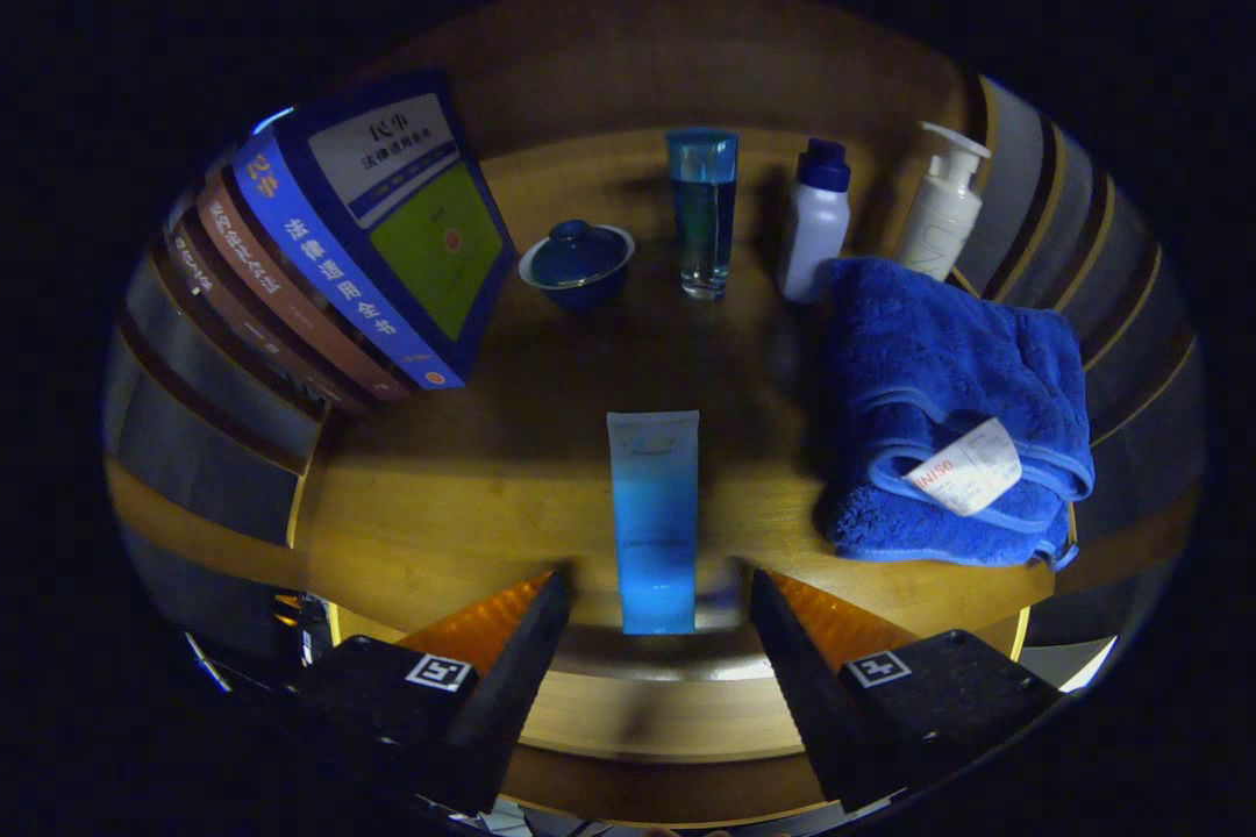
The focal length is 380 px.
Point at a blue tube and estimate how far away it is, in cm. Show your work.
Location: (654, 437)
Edges: (616, 523), (696, 521)
Size in the image = sqrt((696 - 616)**2 + (523 - 521)**2) = 80 px
Real size ~ 3.5 cm
Distance from the camera = focal length * real size / size in the image = 380 * 3.5 / 80 = 16.6 cm
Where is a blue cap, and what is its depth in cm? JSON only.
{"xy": [711, 170], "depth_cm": 14.2}
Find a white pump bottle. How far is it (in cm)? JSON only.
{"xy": [943, 242], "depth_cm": 15.8}
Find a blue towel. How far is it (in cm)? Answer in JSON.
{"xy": [943, 352], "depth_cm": 11.8}
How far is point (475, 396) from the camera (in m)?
0.22
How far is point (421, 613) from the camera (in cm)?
15.8
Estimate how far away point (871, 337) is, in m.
0.12
